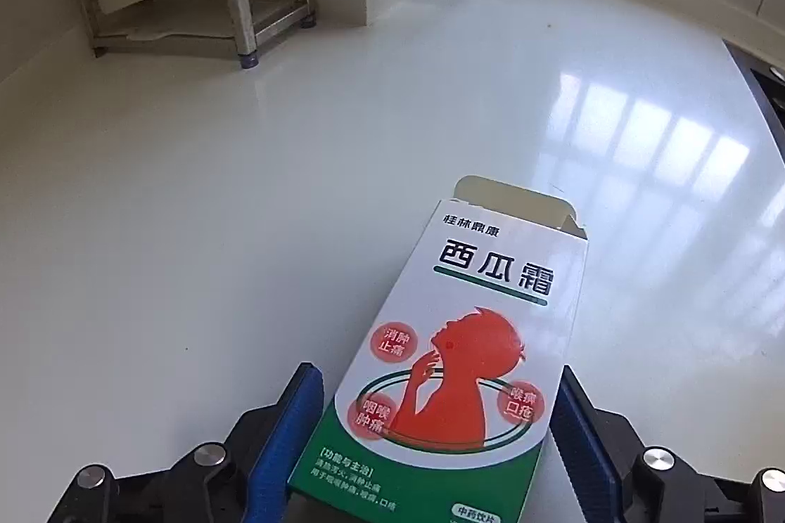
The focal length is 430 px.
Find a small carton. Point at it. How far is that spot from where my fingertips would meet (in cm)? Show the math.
Where the fingertips would meet: at (433, 375), depth ≈ 13.1 cm
Small carton: at (428, 438), depth ≈ 8.9 cm
Ahead = object depth - fingertip depth = 8.9 - 13.1 = -4.2 cm
Right of the fingertips ≈ -0.1 cm
Down from the fingertips ≈ 0.3 cm
Straight-line distance = √(ahead² + right² + down²) = √((-4.2)² + (-0.1)² + 0.3²) = 4.2 cm
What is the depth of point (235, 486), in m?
0.069
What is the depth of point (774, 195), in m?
0.207
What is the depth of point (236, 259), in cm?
15.4
